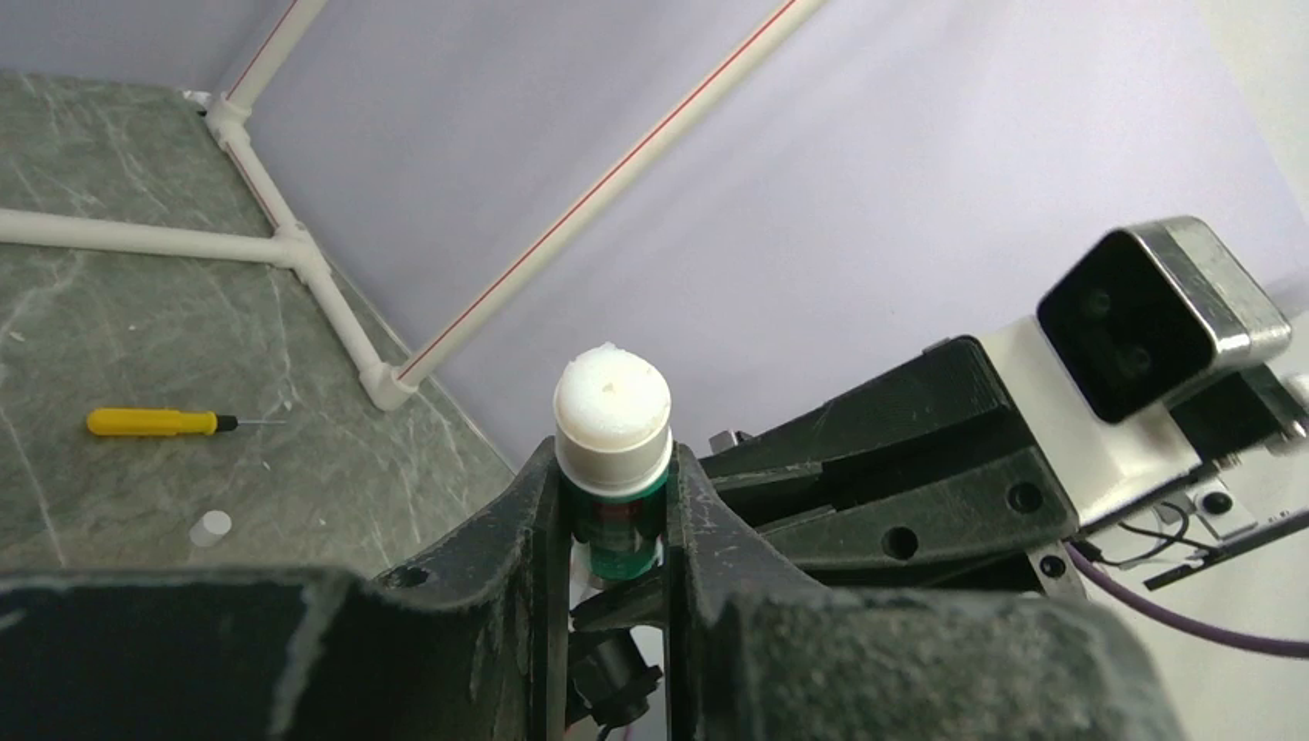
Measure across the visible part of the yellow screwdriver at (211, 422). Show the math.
Physical span ≈ 14.8 cm
Endpoints: (87, 422), (283, 422)
Span in the image = 283 − 87 = 196 px
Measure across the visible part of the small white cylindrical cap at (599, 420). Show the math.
Physical span ≈ 1.7 cm
Endpoints: (556, 422), (669, 417)
Span in the image = √((669 − 556)² + (422 − 417)²) = 113 px
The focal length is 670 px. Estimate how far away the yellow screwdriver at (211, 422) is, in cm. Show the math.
Distance from the camera = focal length × physical span ÷ span in the image = 670 × 14.8 ÷ 196 = 50.6 cm
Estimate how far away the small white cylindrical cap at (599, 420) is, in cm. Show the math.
Distance from the camera = focal length × physical span ÷ span in the image = 670 × 1.7 ÷ 113 = 10.1 cm
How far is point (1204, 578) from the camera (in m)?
0.96
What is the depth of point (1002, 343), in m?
0.19
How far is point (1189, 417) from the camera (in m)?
0.17
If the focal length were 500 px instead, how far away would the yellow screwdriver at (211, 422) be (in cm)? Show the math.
Distance from the camera = focal length × physical span ÷ span in the image = 500 × 14.8 ÷ 196 = 37.8 cm
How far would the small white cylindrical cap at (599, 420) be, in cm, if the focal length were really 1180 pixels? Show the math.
Distance from the camera = focal length × physical span ÷ span in the image = 1180 × 1.7 ÷ 113 = 17.8 cm
